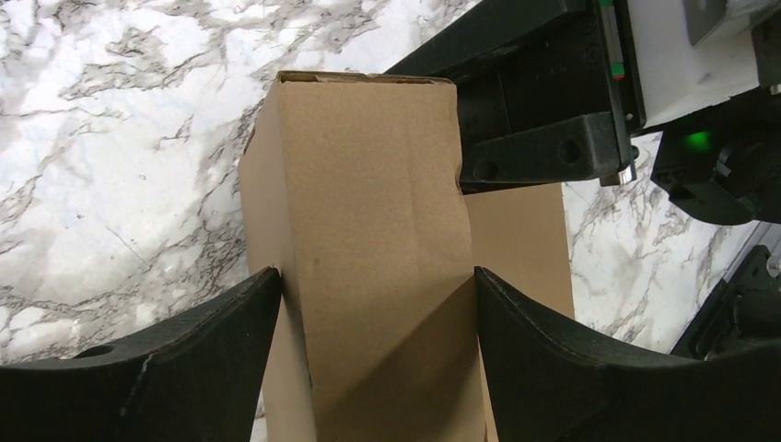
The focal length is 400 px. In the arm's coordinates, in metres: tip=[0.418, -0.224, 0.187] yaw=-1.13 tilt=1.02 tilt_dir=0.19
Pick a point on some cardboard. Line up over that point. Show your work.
Cardboard: pixel (356, 220)
Spot straight below the gripper: (374, 276)
Gap right in the image ≈ -0.014 m
Gap up in the image ≈ 0.018 m
Image right, in the arm's axes = (cos(yaw), sin(yaw)) = (cos(-1.13), sin(-1.13)) = (0.427, -0.904)
Image up, in the arm's axes = (-sin(yaw), cos(yaw)) = (0.904, 0.427)
Move = gap right · image right + gap up · image up = -0.014 · (0.427, -0.904) + 0.018 · (0.904, 0.427) = (0.010, 0.020) m
New position = tip + move = (0.418, -0.224) + (0.010, 0.020) = (0.428, -0.204) m
Distance to move = √(0.010² + 0.020²) = 0.022 m
Lined up before moving (within 0.02 m)? 0.022 ≥ 0.02, so no
